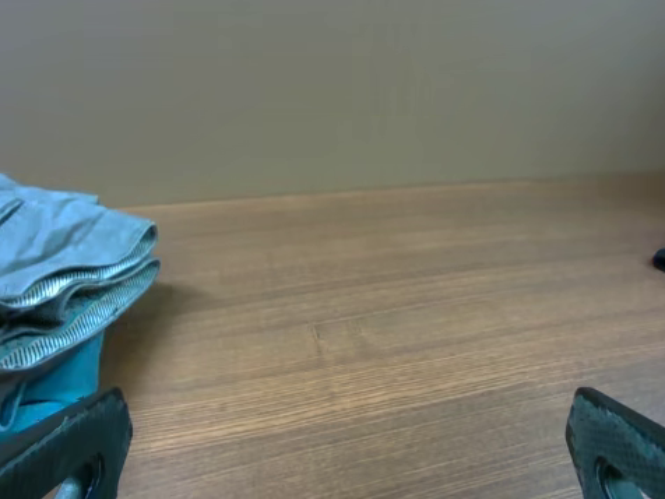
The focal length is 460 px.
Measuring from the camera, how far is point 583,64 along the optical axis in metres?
0.633

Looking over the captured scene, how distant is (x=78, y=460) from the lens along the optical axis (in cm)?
8.0

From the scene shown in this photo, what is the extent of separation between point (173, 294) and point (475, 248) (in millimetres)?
325

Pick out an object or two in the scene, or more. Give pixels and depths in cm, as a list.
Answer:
- plain wall (352,81): 57.3 cm

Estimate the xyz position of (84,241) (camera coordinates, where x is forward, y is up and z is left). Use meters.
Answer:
(0.359, 0.007, 0.192)

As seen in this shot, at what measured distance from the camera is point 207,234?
0.528m

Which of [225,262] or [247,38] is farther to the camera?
[247,38]

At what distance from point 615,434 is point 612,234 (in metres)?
0.568

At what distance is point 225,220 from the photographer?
21.96 inches

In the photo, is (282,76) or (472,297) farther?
(282,76)

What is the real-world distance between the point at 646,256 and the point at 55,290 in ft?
1.901

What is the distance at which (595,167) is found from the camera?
73.1cm

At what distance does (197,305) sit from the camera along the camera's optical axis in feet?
1.350

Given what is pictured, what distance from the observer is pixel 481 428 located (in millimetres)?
298

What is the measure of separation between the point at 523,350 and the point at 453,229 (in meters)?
0.214

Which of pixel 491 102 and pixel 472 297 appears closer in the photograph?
pixel 472 297

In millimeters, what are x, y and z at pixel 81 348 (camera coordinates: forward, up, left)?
(315, -68, 171)

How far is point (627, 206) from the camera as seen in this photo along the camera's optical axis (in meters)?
0.630
